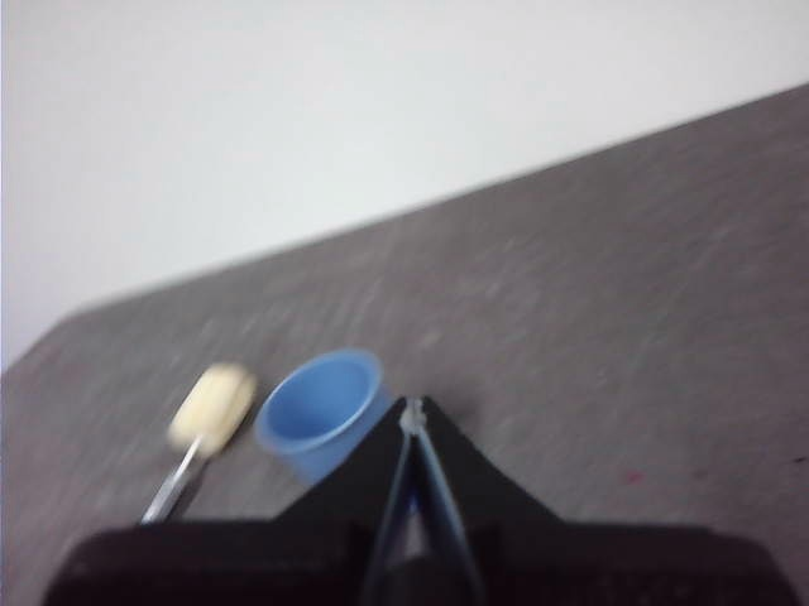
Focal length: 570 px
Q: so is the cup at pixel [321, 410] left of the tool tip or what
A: Yes.
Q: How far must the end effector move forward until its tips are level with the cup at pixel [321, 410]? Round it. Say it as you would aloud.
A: Twenty-two centimetres.
